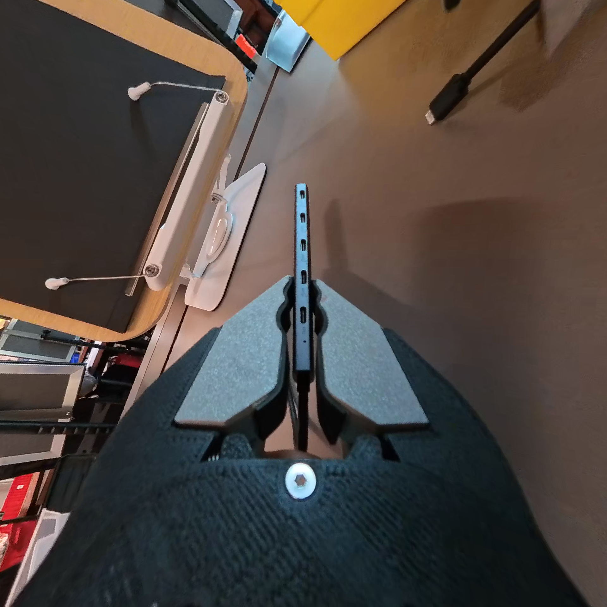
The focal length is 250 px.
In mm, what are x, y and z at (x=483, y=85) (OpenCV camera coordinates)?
(103, -125, 146)

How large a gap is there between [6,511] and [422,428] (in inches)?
118.30

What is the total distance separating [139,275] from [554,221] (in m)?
0.28

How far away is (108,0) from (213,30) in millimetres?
547

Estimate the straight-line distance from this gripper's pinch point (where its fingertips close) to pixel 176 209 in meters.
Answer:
0.17

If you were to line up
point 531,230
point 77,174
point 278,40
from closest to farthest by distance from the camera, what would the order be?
point 531,230 < point 77,174 < point 278,40

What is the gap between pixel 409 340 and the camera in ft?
0.43

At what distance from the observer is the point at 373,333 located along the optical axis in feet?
0.31

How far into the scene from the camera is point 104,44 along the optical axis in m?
0.26

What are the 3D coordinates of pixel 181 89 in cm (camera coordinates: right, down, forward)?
(-12.9, -22.6, 27.0)

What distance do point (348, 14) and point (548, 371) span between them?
0.34 m

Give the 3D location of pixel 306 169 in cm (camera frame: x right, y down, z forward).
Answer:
(0.3, -14.4, 27.3)

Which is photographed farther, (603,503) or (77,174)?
(77,174)

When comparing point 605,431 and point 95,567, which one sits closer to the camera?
point 95,567

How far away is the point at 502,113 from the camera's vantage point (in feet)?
0.43

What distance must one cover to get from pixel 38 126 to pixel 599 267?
42.1 centimetres

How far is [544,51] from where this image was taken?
0.12 meters

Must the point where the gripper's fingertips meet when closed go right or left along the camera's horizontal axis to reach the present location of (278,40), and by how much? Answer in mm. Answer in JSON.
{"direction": "left", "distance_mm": 46}

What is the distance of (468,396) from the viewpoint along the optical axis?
0.348ft

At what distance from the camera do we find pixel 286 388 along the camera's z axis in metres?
0.08

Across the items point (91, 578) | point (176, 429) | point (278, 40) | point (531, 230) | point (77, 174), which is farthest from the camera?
point (278, 40)

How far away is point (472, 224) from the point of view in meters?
0.13

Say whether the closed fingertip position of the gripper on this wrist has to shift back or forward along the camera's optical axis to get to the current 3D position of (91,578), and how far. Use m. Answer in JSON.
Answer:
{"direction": "back", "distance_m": 0.114}

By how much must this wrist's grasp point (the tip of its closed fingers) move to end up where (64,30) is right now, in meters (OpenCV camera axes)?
(-0.240, -0.261, 0.104)

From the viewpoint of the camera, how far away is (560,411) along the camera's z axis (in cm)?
8.6

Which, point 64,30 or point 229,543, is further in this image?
point 64,30

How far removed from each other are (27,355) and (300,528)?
202.0cm
